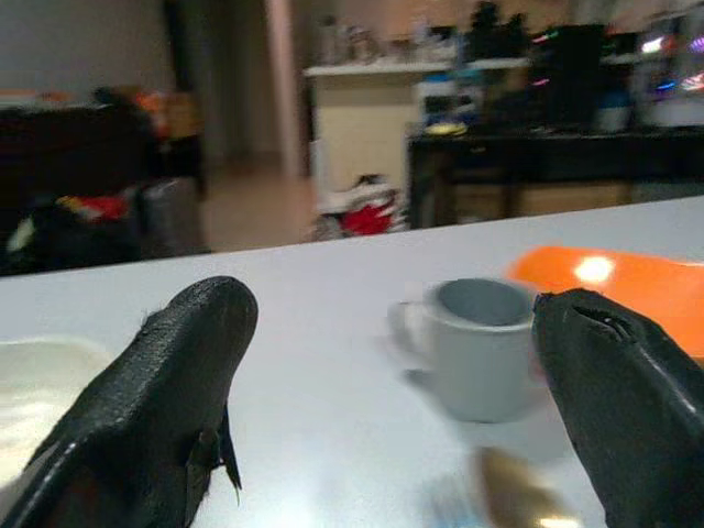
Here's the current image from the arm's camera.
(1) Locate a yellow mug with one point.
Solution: Not in frame
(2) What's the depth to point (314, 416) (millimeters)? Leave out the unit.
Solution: 334
